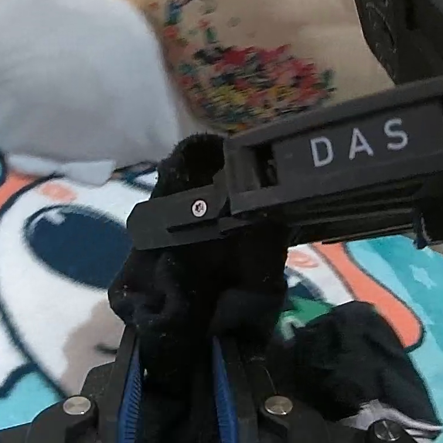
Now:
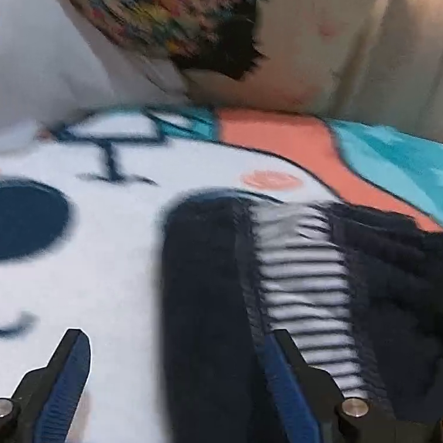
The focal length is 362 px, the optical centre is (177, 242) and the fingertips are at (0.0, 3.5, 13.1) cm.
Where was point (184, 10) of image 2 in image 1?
[260, 104]
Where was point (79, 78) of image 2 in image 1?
[160, 134]
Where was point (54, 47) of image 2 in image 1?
[148, 102]
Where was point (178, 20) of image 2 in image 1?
[252, 109]
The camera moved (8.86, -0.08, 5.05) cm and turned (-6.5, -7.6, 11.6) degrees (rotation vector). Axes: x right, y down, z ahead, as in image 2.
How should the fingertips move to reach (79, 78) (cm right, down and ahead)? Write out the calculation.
Match in image 1: (160, 134)
Lens distortion: too large to triangulate
Depth by eye ≈ 29.0 cm
Right of the camera ≈ -8.7 cm
Down from the camera ≈ -14.6 cm
Offset = (right, down, depth) - fingertips = (-8.7, -14.6, 29.0) - (0.0, 3.5, 13.1) = (-8.7, -18.1, 15.9) cm
Between the fingers? no
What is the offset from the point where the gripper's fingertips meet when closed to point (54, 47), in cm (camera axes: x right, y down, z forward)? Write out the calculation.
Match in image 1: (148, 102)
Lens distortion: too large to triangulate
Depth by eye ≈ 26.2 cm
Right of the camera ≈ -10.5 cm
Down from the camera ≈ -16.5 cm
Offset = (right, down, depth) - fingertips = (-10.5, -16.5, 26.2) - (0.0, 3.5, 13.1) = (-10.5, -20.0, 13.1) cm
Between the fingers? no
